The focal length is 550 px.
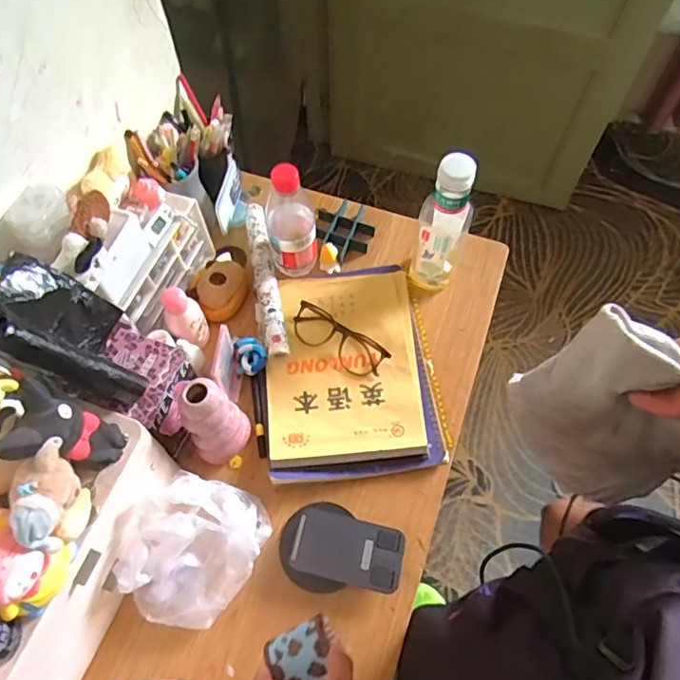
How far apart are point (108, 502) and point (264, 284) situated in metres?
0.352

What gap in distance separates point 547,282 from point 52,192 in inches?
59.61

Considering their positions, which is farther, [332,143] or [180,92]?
[332,143]

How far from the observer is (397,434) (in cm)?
66.1

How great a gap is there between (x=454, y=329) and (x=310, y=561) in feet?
1.162

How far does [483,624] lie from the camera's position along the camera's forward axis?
477 millimetres

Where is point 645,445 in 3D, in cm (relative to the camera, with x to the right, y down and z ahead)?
(22.7, 7.9, 40.7)

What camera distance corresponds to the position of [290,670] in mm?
459

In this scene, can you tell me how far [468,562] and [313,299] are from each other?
886 mm

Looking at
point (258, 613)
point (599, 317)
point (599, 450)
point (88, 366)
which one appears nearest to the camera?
point (599, 317)

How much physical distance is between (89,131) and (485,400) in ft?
4.137

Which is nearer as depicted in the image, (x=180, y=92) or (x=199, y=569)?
(x=199, y=569)

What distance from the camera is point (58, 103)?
57.3cm

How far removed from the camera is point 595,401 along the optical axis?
0.383 meters

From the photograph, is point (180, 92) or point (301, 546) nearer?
point (301, 546)

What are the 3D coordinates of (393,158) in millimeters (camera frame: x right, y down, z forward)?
(188, -636, 1920)

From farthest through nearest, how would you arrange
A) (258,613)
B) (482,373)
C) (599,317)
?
(482,373)
(258,613)
(599,317)

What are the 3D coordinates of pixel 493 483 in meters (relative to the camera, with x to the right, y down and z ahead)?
(0.398, 0.373, 1.418)

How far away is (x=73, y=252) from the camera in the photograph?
0.535 m

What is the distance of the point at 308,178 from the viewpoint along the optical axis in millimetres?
2087

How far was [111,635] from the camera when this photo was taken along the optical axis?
59.1 centimetres

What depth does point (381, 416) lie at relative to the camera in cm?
67.5

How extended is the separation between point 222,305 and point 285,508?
283 millimetres
